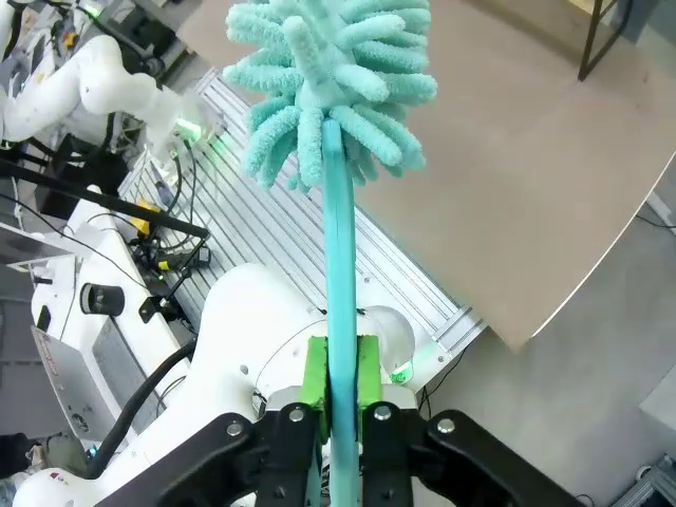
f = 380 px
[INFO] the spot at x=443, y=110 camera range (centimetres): 60
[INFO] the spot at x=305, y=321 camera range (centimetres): 40
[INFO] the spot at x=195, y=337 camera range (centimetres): 88
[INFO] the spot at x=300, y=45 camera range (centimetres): 10
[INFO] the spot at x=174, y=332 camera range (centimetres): 87
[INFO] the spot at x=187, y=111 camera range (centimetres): 94
